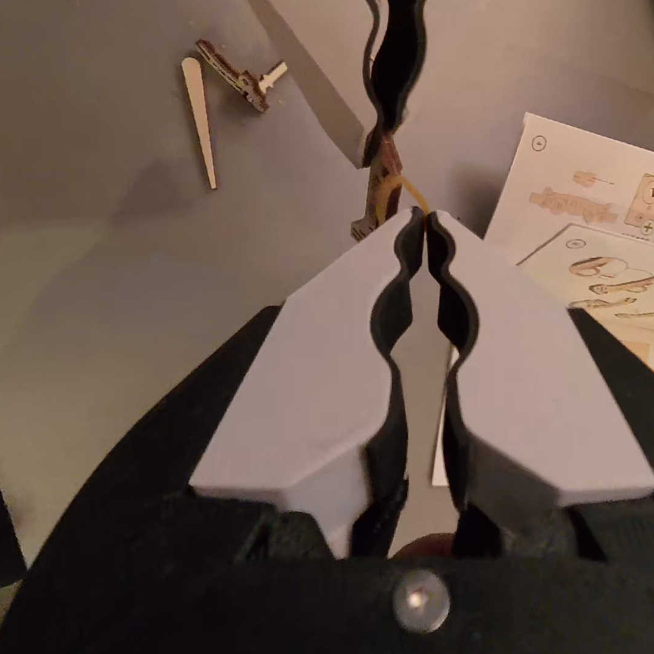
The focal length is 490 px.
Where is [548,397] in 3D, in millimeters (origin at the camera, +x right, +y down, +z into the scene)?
(35, 11, 73)

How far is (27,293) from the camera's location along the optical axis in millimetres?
208

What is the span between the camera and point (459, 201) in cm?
22.2

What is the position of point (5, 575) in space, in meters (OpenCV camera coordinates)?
(-0.143, 0.111, 0.286)

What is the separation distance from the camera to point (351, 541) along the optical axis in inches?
9.02

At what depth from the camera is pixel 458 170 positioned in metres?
0.220

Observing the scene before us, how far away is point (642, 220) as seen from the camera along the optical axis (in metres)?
0.199

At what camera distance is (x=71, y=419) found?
214 mm

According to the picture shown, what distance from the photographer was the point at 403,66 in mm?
107

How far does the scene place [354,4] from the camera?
88 millimetres

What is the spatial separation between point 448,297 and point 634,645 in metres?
0.067

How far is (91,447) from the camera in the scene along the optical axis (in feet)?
0.709

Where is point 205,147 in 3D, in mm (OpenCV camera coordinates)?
(-46, -74, 204)
